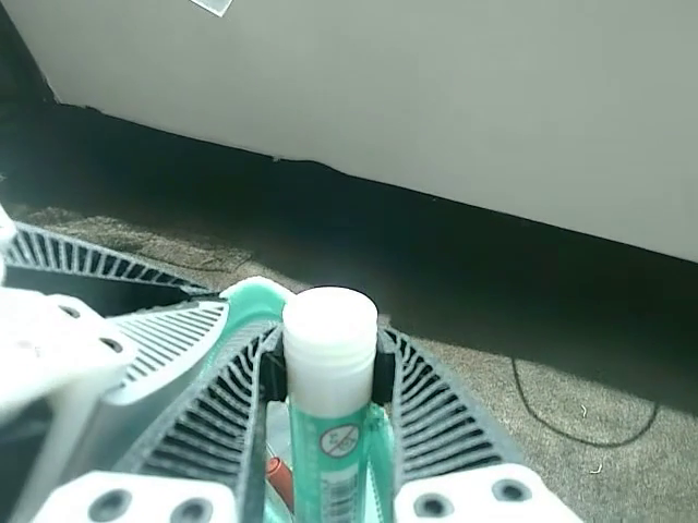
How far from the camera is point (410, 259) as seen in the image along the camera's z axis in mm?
444

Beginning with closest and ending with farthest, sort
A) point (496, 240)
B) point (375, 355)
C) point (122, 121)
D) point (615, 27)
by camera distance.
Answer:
point (375, 355) < point (615, 27) < point (496, 240) < point (122, 121)

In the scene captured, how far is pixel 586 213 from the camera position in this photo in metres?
0.409

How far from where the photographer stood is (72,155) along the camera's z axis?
636mm

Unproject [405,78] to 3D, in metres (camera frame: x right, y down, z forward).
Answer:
(0.049, -0.142, 0.403)

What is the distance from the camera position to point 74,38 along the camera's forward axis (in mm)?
547

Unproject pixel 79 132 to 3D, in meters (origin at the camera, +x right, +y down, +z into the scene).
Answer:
(-0.358, -0.164, 0.672)

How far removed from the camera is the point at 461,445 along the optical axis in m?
0.089

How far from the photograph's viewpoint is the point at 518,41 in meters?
0.342

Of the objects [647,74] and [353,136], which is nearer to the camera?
[647,74]

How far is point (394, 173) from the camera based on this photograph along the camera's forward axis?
1.576 ft

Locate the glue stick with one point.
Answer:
[327,436]

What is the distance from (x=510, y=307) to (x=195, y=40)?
1.230 ft

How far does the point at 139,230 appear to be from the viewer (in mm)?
512

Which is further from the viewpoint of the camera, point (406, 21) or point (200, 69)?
point (200, 69)

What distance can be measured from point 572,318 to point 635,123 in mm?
147

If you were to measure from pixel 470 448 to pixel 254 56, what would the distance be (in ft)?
1.434

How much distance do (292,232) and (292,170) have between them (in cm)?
9.8
